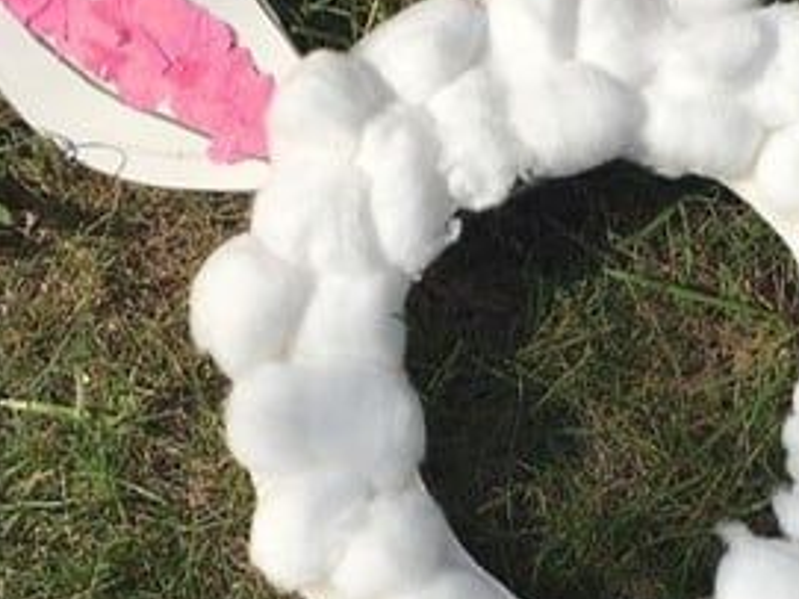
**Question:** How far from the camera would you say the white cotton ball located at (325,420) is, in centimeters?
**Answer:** Roughly 96.7 centimeters.

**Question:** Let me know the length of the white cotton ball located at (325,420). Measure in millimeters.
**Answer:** 55 millimeters.

